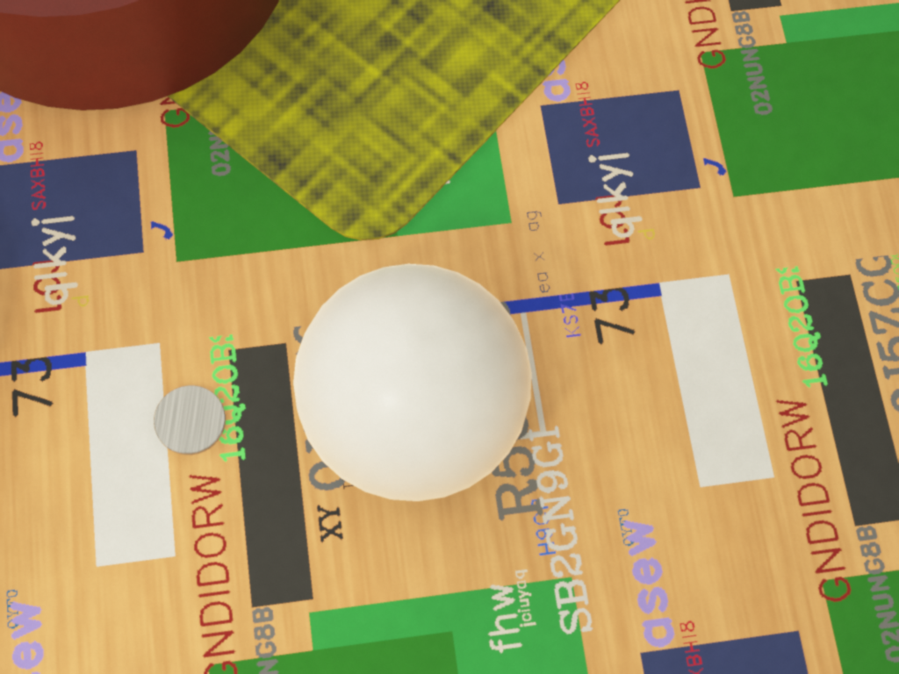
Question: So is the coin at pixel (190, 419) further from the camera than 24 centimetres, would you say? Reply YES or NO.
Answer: YES

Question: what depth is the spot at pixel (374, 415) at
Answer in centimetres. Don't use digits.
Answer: thirty-two centimetres

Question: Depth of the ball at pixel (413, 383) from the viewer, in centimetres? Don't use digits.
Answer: thirty-one centimetres

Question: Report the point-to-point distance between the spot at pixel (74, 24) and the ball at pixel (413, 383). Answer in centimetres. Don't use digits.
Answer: thirteen centimetres

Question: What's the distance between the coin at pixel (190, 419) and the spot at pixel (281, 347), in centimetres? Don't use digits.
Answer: three centimetres

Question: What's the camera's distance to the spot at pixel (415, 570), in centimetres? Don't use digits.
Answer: thirty-six centimetres

